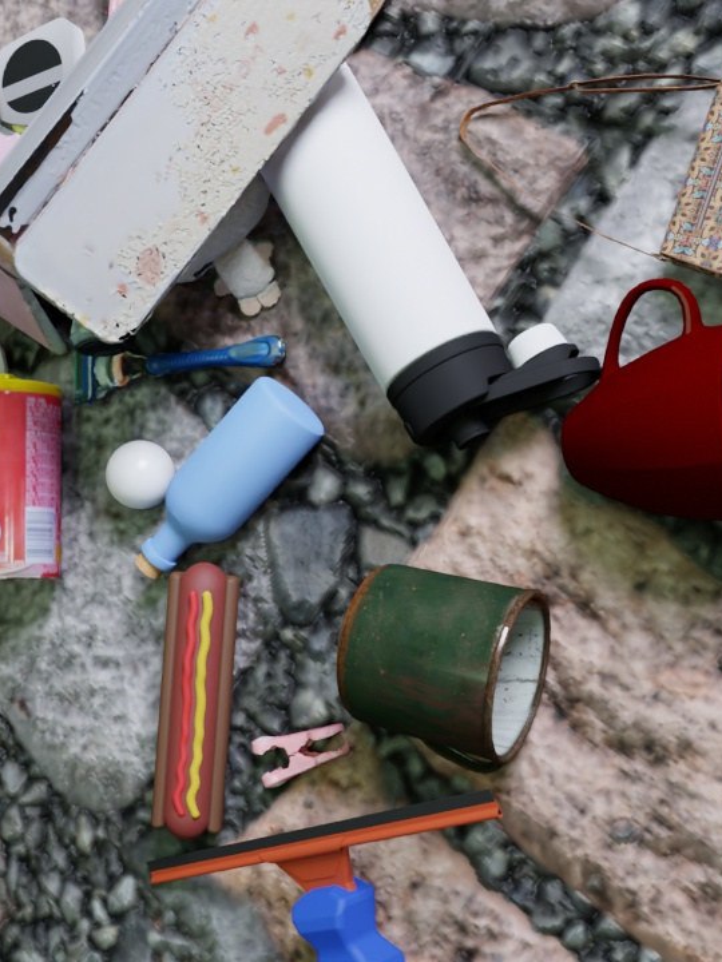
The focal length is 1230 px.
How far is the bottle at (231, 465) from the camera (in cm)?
68.8
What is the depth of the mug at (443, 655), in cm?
60.8
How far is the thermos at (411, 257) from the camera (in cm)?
63.9
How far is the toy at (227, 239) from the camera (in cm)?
70.7
